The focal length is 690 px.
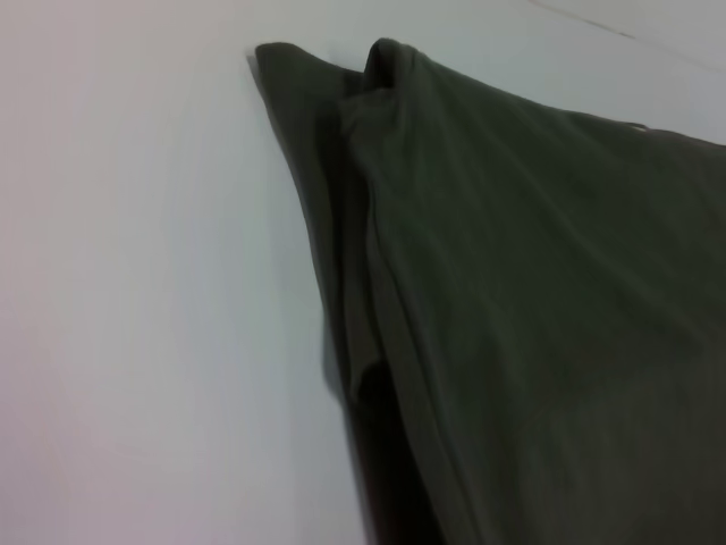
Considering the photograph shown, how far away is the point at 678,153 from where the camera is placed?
0.397 metres

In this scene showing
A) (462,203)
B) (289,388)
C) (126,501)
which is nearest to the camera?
(126,501)

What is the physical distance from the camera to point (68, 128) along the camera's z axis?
8.41 inches

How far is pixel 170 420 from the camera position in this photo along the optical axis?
0.185 metres

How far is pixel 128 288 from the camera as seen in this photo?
19.8cm

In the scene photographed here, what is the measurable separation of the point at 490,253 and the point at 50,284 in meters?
0.163

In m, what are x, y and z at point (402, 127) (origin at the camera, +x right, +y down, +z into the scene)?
(0.019, -0.061, 0.281)

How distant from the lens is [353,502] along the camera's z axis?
200 mm

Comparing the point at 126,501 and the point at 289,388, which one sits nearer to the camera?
the point at 126,501

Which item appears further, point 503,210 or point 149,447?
point 503,210

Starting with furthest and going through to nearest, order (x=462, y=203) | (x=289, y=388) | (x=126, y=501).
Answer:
(x=462, y=203), (x=289, y=388), (x=126, y=501)

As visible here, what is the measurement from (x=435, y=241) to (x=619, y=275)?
4.02 inches

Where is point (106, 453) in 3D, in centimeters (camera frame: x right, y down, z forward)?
(-6.2, 4.4, 17.4)

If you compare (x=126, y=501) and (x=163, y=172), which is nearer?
(x=126, y=501)

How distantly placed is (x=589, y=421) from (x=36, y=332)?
0.187 metres

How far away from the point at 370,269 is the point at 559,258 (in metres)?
0.100

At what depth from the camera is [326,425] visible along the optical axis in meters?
0.207

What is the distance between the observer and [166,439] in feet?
0.598

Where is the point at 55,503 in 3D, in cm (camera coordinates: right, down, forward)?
(-7.0, 5.3, 16.3)

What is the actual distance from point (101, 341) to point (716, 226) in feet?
1.082

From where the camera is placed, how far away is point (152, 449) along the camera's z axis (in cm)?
18.0

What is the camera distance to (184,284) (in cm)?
20.7

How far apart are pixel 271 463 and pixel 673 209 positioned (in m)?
0.271
